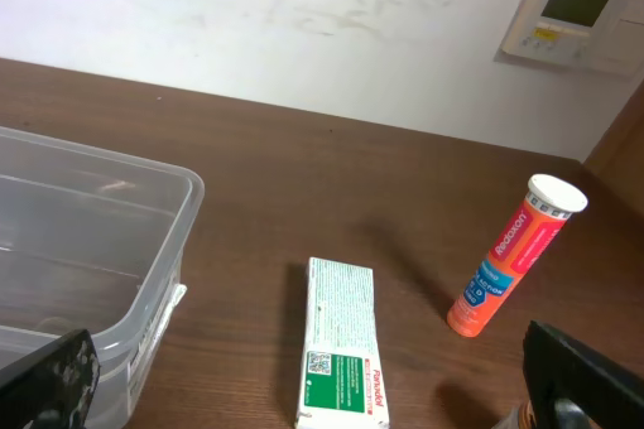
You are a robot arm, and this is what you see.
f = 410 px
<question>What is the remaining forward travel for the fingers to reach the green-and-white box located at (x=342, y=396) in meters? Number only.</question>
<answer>0.091</answer>
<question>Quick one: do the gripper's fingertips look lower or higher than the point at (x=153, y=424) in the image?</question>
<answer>higher</answer>
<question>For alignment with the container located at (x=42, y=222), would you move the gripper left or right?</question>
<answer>left</answer>
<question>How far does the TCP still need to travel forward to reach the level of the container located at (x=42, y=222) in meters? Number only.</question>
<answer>0.170</answer>
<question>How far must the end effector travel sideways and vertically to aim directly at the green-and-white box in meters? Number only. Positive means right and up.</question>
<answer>(0.027, -0.123)</answer>
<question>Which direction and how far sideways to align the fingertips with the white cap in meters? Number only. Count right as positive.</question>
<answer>0.161</answer>
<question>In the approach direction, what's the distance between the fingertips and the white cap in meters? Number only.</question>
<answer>0.156</answer>
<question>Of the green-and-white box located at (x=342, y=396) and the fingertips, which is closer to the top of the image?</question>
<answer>the fingertips</answer>
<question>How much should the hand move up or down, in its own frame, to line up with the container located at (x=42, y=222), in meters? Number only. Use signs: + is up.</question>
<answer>-0.055</answer>
